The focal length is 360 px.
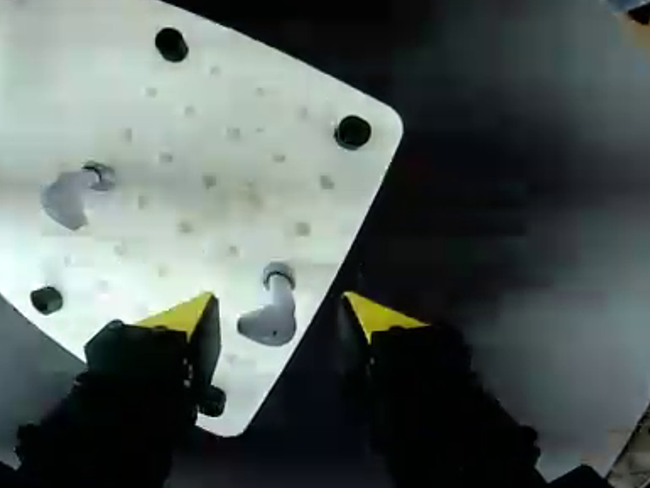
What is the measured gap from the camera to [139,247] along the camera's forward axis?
12.8 cm

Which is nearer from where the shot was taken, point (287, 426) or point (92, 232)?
point (92, 232)

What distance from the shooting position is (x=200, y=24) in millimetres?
122

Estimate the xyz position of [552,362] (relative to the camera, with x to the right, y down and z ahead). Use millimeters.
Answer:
(135, 78, 174)

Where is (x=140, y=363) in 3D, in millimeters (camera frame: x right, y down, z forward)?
(-44, 32, 78)

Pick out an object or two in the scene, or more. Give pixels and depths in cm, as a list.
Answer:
- small pale earbud (269, 321): 10.7 cm

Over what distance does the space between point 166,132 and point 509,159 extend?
15.7 cm

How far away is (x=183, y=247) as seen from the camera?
0.429 ft

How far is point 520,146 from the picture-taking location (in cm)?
15.7

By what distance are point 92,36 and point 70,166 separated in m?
0.061

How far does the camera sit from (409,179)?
148 millimetres

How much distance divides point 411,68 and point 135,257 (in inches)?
5.66

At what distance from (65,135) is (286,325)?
0.391 ft

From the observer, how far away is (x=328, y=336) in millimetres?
148

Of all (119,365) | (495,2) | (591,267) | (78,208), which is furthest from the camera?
(591,267)

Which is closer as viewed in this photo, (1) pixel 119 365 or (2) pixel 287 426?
(1) pixel 119 365

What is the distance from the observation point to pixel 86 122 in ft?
0.389

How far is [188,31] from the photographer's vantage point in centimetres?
12.2
